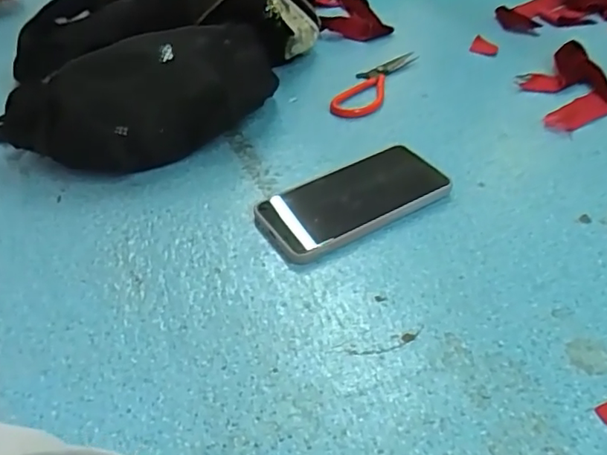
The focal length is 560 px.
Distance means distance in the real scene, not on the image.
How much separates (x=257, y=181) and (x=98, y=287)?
172 millimetres

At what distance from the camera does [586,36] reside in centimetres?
70.8

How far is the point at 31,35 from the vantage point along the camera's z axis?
23.16 inches

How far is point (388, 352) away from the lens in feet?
1.24

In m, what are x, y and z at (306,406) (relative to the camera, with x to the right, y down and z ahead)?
(0.002, 0.112, 0.350)

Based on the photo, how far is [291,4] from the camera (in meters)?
0.64

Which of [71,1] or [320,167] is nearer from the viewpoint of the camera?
[320,167]

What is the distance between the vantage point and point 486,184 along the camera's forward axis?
0.50m

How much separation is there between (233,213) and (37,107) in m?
0.20

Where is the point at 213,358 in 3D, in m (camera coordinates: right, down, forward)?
(-0.060, 0.089, 0.378)

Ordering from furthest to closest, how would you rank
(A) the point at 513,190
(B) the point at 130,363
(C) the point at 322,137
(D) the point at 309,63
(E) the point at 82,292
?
(D) the point at 309,63 > (C) the point at 322,137 > (A) the point at 513,190 > (E) the point at 82,292 > (B) the point at 130,363

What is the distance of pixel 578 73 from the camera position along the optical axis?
2.065ft

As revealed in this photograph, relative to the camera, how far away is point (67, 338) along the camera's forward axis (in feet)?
1.30

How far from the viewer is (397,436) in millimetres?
333

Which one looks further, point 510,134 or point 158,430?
point 510,134

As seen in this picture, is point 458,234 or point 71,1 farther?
point 71,1

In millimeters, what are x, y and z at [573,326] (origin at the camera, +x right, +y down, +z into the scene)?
(187, 69, 389)

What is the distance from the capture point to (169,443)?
0.34m

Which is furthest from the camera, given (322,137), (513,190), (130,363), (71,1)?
(71,1)

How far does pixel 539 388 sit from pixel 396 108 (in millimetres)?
337

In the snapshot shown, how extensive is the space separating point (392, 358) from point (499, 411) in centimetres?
7.2

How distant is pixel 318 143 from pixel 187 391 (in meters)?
0.28

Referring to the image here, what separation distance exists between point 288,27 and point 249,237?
0.28m
